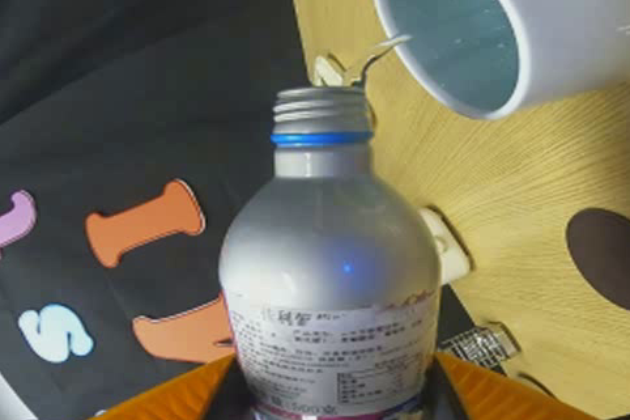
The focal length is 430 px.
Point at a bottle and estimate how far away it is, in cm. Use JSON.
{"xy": [327, 255], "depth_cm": 9.8}
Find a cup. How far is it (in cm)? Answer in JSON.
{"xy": [548, 13], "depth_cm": 6.6}
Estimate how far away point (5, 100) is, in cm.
61.3
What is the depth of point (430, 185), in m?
0.40
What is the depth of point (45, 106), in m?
0.65
